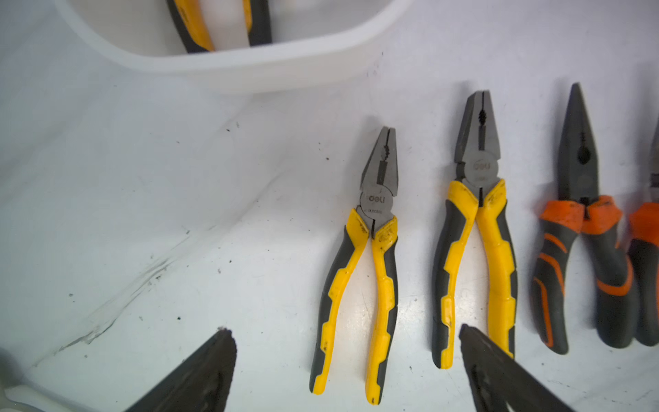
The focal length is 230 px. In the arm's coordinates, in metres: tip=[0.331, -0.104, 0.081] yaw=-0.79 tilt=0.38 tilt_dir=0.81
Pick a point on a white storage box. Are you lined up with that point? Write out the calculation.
White storage box: pixel (312, 49)
Spot straight below the gripper: (341, 279)
Error right in the picture ~ -0.010 m
Error up in the picture ~ 0.110 m
Picture right, in the arm's axes = (cos(yaw), sin(yaw)) = (cos(-0.79), sin(-0.79)) = (0.704, -0.710)
Picture up, in the arm's axes = (-sin(yaw), cos(yaw)) = (0.710, 0.704)
Move = error right * picture right + error up * picture up = -0.010 * (0.704, -0.710) + 0.110 * (0.710, 0.704) = (0.071, 0.085) m
New position = tip + move = (0.331, -0.104) + (0.071, 0.085) = (0.402, -0.019) m
Distance to move = sqrt(0.071**2 + 0.085**2) = 0.111 m
Lined up (within 0.02 m)? 0.111 >= 0.02, so no
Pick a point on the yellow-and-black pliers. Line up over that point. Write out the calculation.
Yellow-and-black pliers: pixel (371, 220)
Spot straight below the gripper: (341, 279)
Error right in the picture ~ 0.020 m
Error up in the picture ~ 0.036 m
Picture right, in the arm's axes = (cos(yaw), sin(yaw)) = (cos(-0.79), sin(-0.79)) = (0.704, -0.710)
Picture up, in the arm's axes = (-sin(yaw), cos(yaw)) = (0.710, 0.704)
Move = error right * picture right + error up * picture up = 0.020 * (0.704, -0.710) + 0.036 * (0.710, 0.704) = (0.040, 0.011) m
New position = tip + move = (0.331, -0.104) + (0.040, 0.011) = (0.371, -0.093) m
Distance to move = sqrt(0.040**2 + 0.011**2) = 0.041 m
Already lined up (within 0.02 m)? 0.041 >= 0.02, so no
